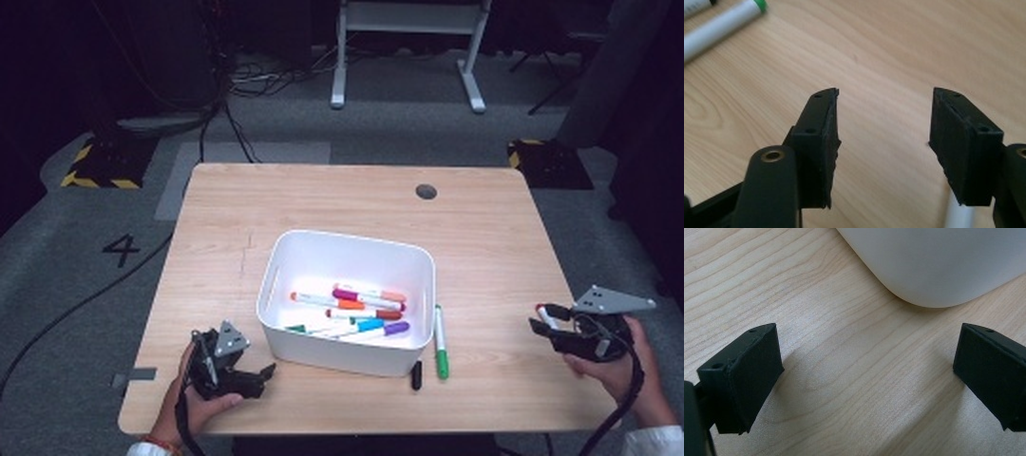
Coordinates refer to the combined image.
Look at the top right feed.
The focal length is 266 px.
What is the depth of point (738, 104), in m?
0.185
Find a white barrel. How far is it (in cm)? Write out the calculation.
Position in the image: (958, 218)
Endpoints: (946, 213), (974, 217)
Span in pixels = √((974 - 946)² + (217 - 213)²) = 28 px
Actual span ≈ 1.7 cm
Depth = focal length × actual span / span in pixels = 266 × 1.7 / 28 = 16.1 cm
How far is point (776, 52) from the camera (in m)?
0.209
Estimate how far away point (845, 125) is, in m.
0.186
